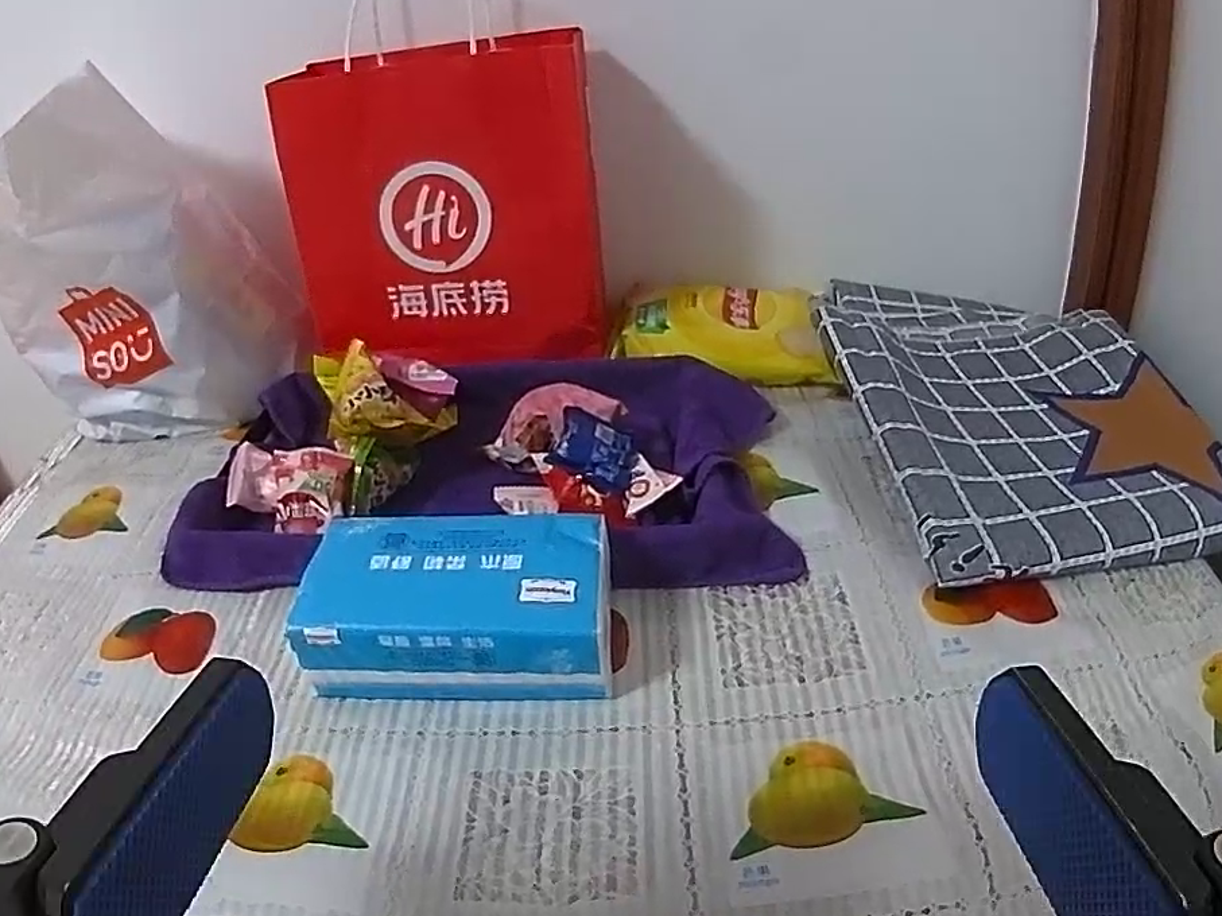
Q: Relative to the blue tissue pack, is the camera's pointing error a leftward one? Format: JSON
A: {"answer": "no"}
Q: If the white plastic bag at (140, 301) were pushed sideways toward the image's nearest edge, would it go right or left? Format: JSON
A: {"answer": "left"}
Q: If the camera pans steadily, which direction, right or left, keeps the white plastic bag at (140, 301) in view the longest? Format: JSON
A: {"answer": "left"}
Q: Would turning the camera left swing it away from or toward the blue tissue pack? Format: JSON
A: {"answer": "toward"}
